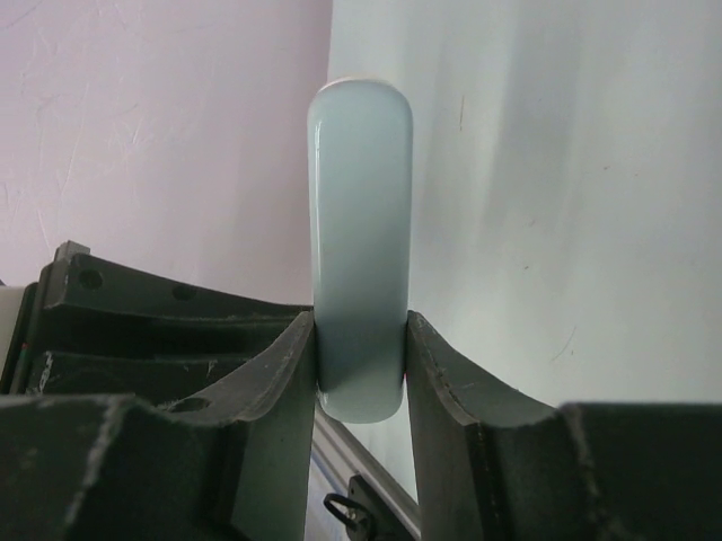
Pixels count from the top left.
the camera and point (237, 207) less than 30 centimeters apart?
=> No
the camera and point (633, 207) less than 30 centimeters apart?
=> Yes
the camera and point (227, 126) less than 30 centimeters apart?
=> No
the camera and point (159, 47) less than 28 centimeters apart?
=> No
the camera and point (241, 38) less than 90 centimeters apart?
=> Yes
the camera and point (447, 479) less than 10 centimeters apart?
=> Yes
